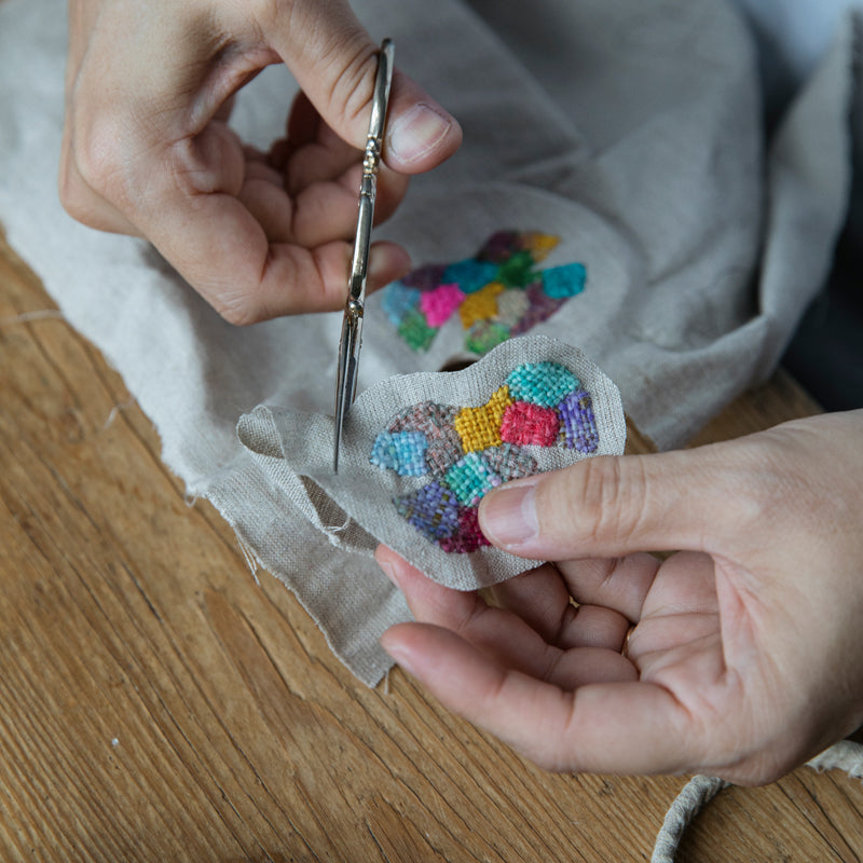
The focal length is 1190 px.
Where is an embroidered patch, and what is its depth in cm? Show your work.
Pixel: (481, 449)
Opposite edges: (393, 503), (580, 386)
Size in the image = √((580 − 393)² + (503 − 386)²) = 221 px
Real size ≈ 5.1 cm
Distance from the camera = focal length × real size / size in the image = 1190 × 5.1 / 221 = 27.5 cm
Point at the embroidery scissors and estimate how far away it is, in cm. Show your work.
Pixel: (361, 252)
Opposite edges: (336, 473), (387, 39)
Size in the image = √((387 − 336)² + (473 − 39)²) = 437 px
Real size ≈ 10.1 cm
Distance from the camera = focal length × real size / size in the image = 1190 × 10.1 / 437 = 27.5 cm
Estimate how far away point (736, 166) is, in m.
0.36
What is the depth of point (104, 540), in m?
0.30
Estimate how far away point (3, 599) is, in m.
0.29
